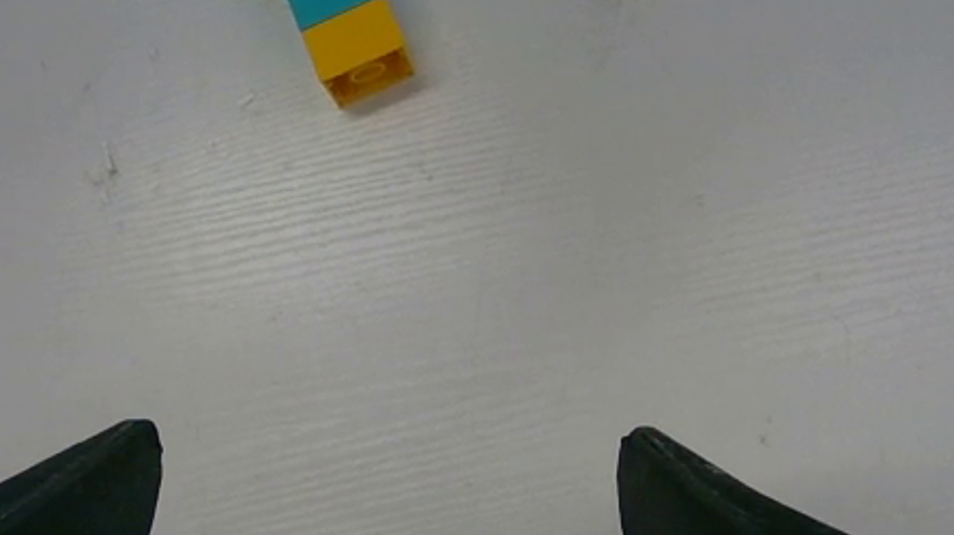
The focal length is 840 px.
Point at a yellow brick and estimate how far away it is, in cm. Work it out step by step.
Position in the image: (357, 48)
Opposite edges: (319, 71), (403, 33)
Size in the image = √((403 − 319)² + (71 − 33)²) = 92 px
True size ≈ 3.1 cm
Depth = focal length × true size / size in the image = 840 × 3.1 / 92 = 28.3 cm
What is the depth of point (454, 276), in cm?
30.7
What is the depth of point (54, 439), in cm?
32.5
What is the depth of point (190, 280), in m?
0.319
